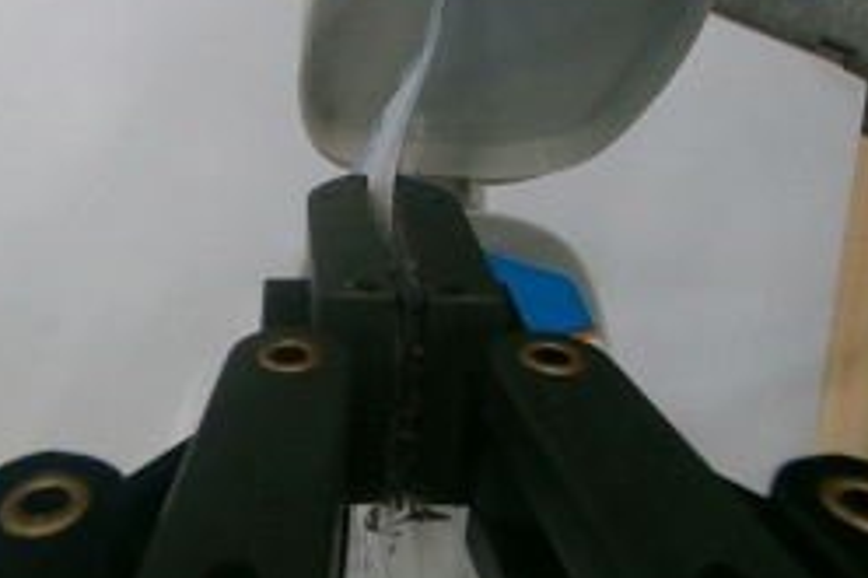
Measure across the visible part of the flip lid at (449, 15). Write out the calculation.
Real size ≈ 7.3 cm
Opposite edges: (309, 3), (693, 37)
Size in the image = √((693 - 309)² + (37 - 3)²) = 386 px
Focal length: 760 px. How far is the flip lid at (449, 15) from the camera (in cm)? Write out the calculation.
Distance = focal length · real size / size in the image = 760 · 7.3 / 386 = 14.4 cm
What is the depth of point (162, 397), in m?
0.261
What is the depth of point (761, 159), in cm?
33.2
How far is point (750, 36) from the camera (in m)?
0.360
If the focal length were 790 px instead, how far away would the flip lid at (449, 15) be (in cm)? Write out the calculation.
Distance = focal length · real size / size in the image = 790 · 7.3 / 386 = 14.9 cm
